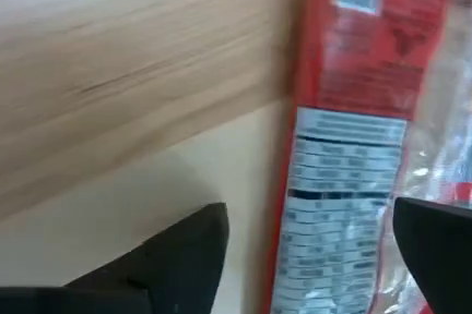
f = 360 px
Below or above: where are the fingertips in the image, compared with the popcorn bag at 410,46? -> below
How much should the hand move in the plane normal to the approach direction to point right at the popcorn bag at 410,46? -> 1.2 inches right, then 2.0 inches up
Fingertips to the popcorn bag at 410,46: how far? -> 2.4 inches
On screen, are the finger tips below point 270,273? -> no
